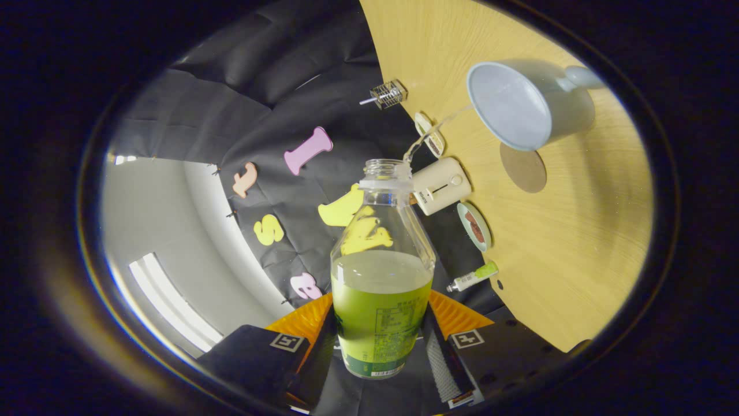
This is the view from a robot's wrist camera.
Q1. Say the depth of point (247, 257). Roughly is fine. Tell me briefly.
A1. Point (247, 257) appears at a camera distance of 118 centimetres.

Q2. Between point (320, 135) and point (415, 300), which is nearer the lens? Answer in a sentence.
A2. Looking at point (415, 300) and point (320, 135), what sits nearer the lens is point (415, 300).

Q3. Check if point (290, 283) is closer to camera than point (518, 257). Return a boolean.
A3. False

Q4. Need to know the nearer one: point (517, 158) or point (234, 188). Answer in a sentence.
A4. Between point (517, 158) and point (234, 188), the one more in the foreground is point (517, 158).

